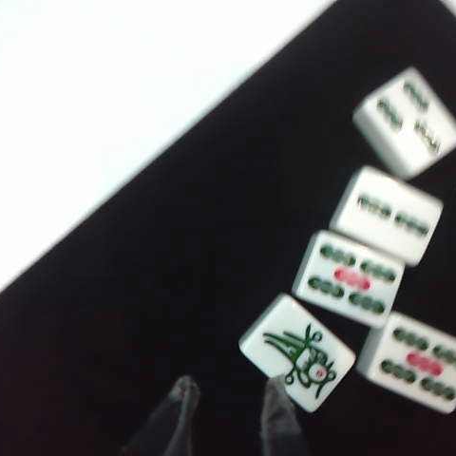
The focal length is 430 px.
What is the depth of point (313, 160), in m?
0.228
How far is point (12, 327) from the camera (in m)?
0.202
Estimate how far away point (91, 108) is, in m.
0.220
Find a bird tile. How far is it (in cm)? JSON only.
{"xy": [297, 352], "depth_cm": 19.3}
